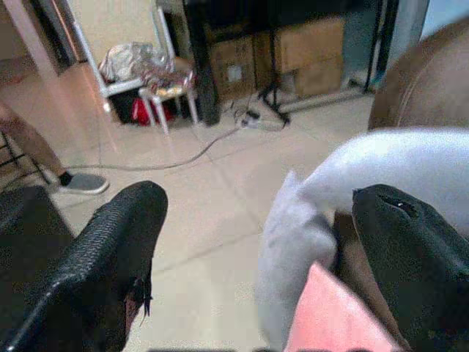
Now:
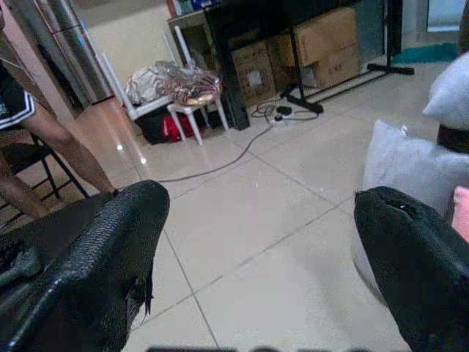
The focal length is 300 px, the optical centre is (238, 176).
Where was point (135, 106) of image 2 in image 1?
[108, 84]
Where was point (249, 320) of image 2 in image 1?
[148, 327]
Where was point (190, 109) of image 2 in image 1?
[159, 99]
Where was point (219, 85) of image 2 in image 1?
[191, 79]
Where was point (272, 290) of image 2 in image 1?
[178, 302]
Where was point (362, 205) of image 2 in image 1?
on the gripper
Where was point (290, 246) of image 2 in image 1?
[208, 261]
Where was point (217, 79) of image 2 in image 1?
[191, 72]
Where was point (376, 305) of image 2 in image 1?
[258, 335]
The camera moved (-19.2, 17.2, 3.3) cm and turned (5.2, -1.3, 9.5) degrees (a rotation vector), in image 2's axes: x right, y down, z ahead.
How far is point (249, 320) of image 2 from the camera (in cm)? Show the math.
Match in image 1: (148, 327)
Lens distortion: small
Corrected for the turn = (148, 327) rotated by (-5.2, 1.3, -9.5) degrees = (180, 375)
Shift in x = 180 - 249 = -69 px
Pixels from centre = 180 - 238 = -58 px
Depth = (focal length · move right - pixels from centre · move ahead) / shift = (300 · (-19.2) - (-58) · 3.3) / (-69) = (-5760 - (-191.4)) / (-69) = -5568.6 / (-69) = 80.7 cm
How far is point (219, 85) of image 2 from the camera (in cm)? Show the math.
Match in image 1: (191, 79)
Lens distortion: small
Corrected for the turn = (191, 79) rotated by (-5.2, 1.3, -9.5) degrees = (186, 117)
Shift in x = 186 - 219 = -33 px
Pixels from centre = 186 - 238 = -52 px
Depth = (focal length · move right - pixels from centre · move ahead) / shift = (300 · (-19.2) - (-52) · 3.3) / (-33) = (-5760 - (-171.6)) / (-33) = -5588.4 / (-33) = 169.3 cm
